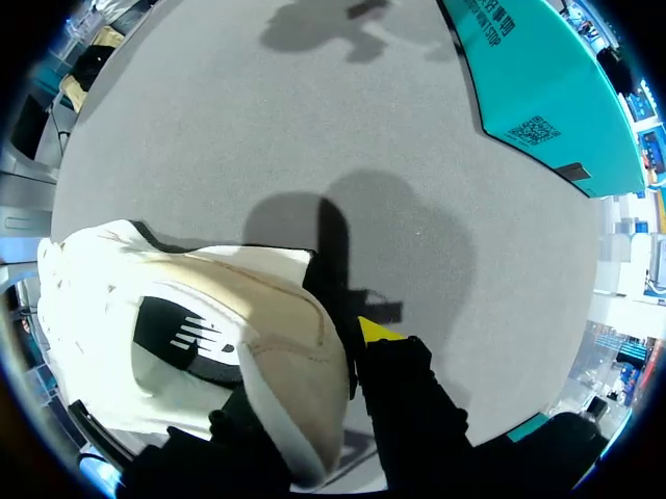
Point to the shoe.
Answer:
[187,333]

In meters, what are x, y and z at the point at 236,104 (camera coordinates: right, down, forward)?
(-0.082, -0.110, 0.141)

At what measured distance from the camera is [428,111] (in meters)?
0.152

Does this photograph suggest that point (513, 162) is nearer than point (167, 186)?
No

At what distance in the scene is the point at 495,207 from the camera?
0.156 m

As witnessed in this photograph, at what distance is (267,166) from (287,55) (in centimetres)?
11.5

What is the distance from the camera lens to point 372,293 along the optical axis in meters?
0.148

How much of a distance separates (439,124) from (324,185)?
0.112 meters

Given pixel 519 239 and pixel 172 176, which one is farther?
pixel 519 239

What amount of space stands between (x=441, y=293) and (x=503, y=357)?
12.4 cm

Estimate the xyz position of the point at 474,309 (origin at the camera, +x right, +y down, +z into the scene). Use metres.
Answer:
(0.115, 0.059, 0.154)

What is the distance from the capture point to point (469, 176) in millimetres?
154

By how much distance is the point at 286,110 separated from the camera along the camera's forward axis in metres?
0.144

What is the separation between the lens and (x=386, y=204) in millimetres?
149

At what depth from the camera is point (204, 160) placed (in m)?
0.140

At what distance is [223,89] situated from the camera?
0.140 metres

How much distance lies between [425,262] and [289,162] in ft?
0.391
